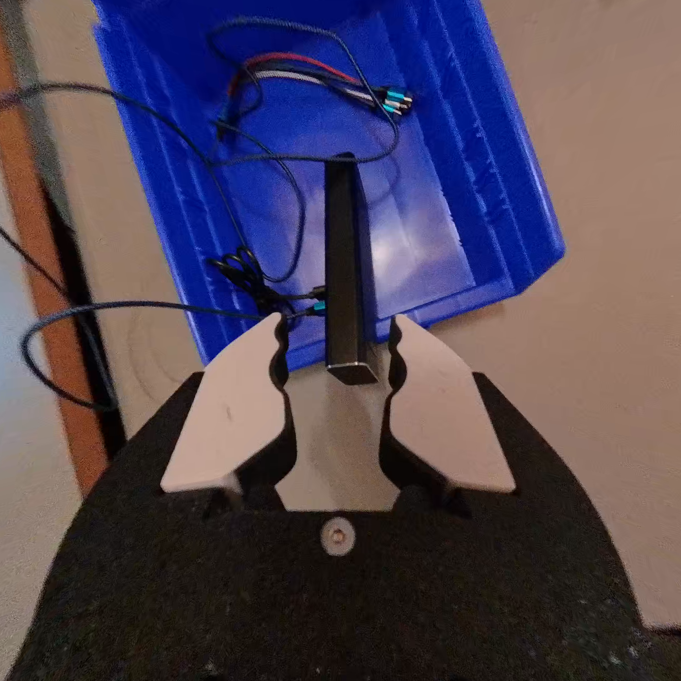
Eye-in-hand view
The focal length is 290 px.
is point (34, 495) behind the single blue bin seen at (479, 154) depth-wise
yes
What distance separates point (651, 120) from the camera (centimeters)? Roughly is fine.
22 centimeters
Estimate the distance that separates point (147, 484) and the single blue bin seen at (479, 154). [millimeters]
231 millimeters
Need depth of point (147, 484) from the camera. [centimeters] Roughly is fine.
6 centimeters
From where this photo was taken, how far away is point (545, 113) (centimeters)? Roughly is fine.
23 centimeters
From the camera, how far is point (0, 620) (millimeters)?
291 millimeters
